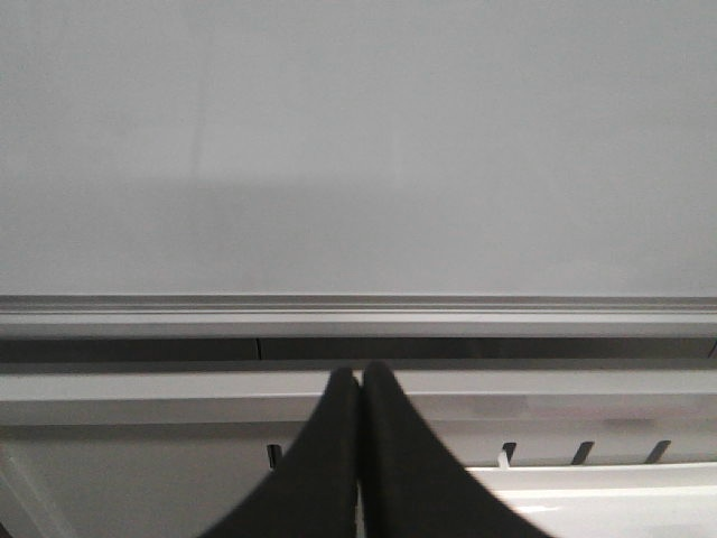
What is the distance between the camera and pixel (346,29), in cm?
17 centimeters
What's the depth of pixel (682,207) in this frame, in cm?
24 centimeters
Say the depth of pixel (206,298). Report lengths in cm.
23 centimeters
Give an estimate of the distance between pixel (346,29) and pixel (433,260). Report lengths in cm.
11 centimeters
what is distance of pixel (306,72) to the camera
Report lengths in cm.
18 centimeters
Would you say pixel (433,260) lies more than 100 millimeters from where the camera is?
Yes
